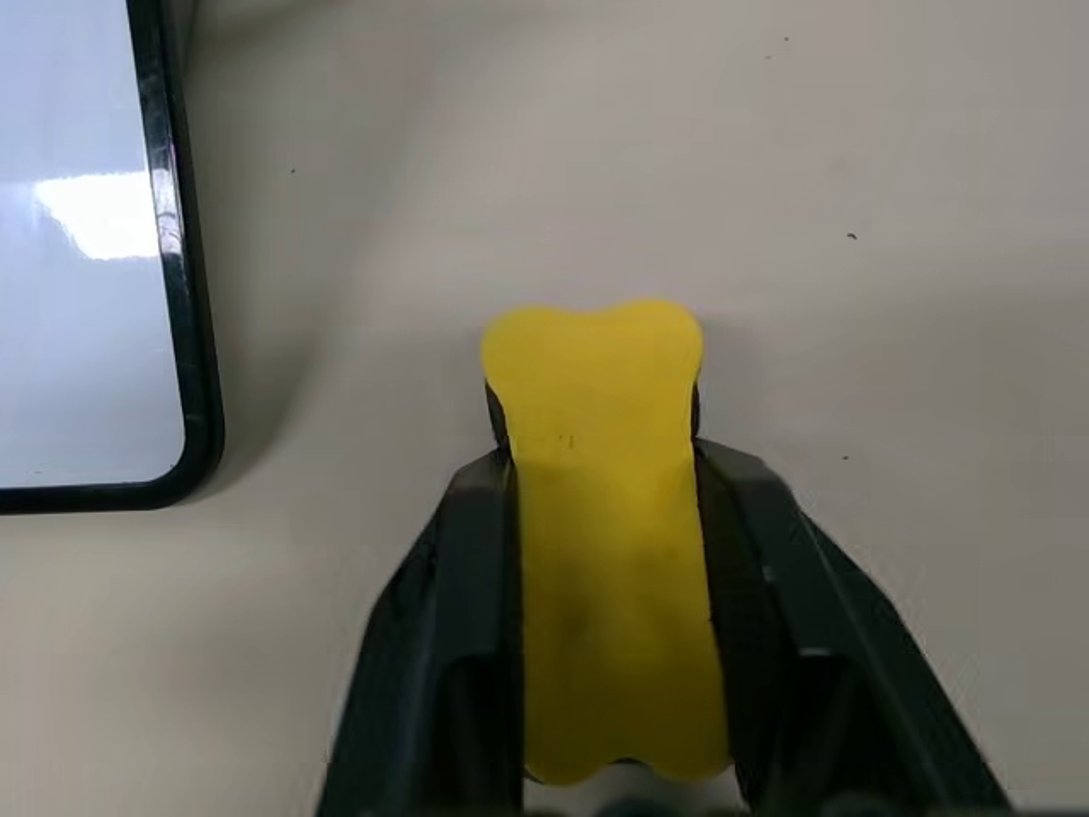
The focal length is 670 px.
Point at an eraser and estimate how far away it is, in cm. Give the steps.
Position in the image: (596, 365)
Opposite edges: (590, 311), (618, 760)
Span in the image = √((618 - 590)² + (760 - 311)²) = 450 px
Actual span ≈ 5.9 cm
Depth = focal length · actual span / span in the image = 670 · 5.9 / 450 = 8.8 cm
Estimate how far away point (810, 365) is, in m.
0.110
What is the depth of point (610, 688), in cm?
8.0
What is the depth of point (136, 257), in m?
0.093
